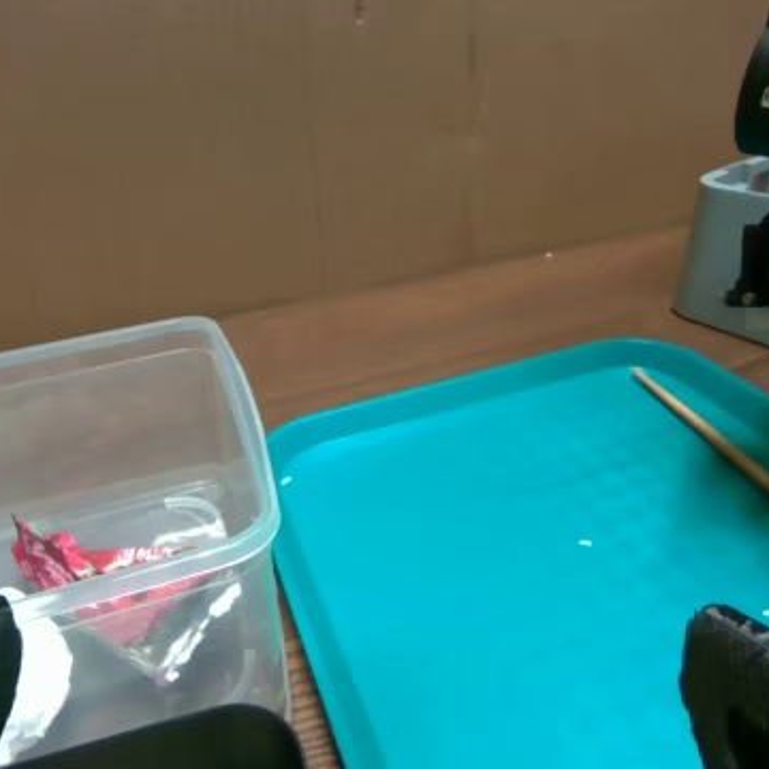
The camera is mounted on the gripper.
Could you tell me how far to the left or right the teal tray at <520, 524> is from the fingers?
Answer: Right 8.6 cm.
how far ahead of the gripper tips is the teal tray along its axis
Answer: Around 21.7 cm.
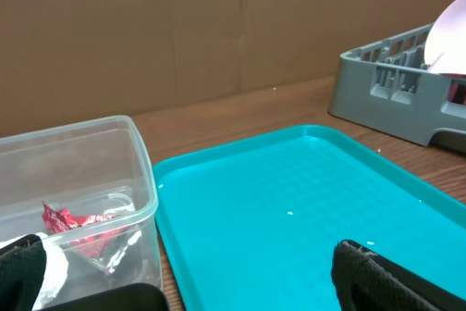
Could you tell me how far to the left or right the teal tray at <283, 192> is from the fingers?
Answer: Right 11.6 cm.
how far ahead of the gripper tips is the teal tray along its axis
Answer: Around 23.8 cm.
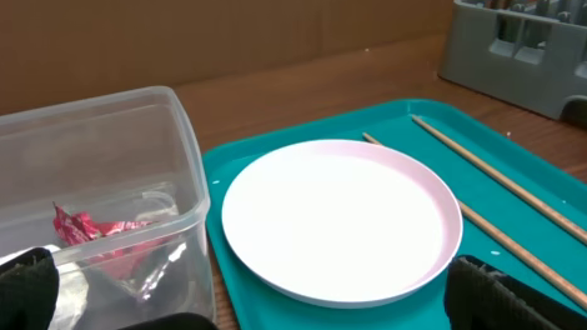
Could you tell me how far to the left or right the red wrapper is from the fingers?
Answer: Left 14.6 cm.
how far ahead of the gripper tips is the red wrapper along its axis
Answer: Around 19.7 cm.
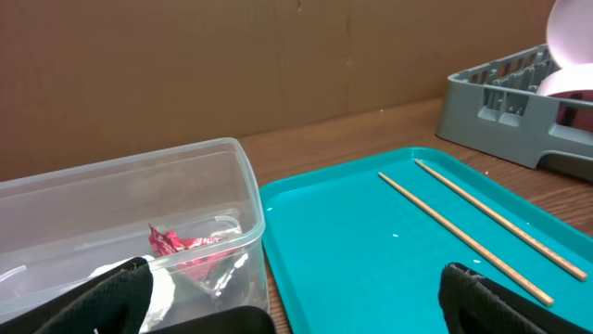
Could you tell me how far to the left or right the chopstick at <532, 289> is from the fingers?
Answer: Right 21.0 cm.
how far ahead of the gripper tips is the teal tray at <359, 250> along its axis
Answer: Around 18.3 cm.
